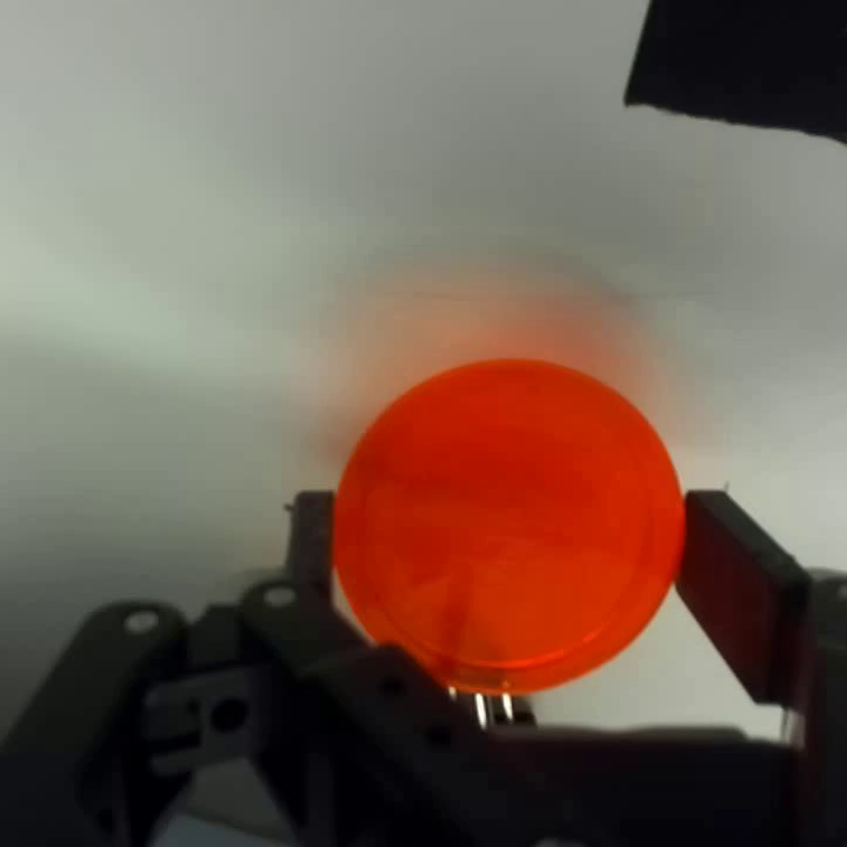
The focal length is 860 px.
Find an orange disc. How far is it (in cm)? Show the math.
Pixel: (508, 519)
Edge pixels: (372, 422), (645, 628)
Apparent size = sqrt((645 - 372)^2 + (628 - 422)^2) = 342 px
Real size: about 6.3 cm
Distance from the camera = focal length * real size / apparent size = 860 * 6.3 / 342 = 15.8 cm
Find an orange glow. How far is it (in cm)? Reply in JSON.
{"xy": [502, 308], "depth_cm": 18.2}
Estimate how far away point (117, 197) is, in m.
0.180
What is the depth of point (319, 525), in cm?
14.6
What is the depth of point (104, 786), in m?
0.089
